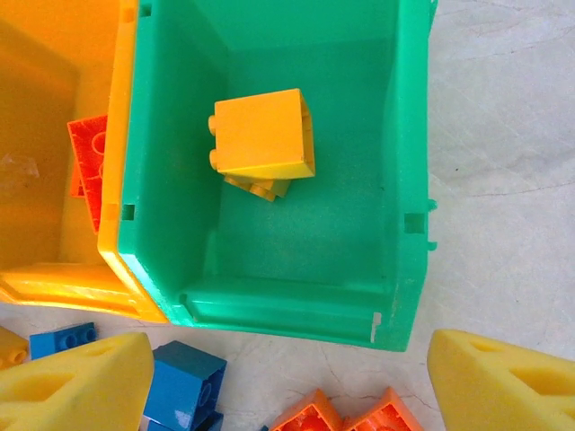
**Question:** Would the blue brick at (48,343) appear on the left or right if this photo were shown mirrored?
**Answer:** right

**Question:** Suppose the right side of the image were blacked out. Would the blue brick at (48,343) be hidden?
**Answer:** no

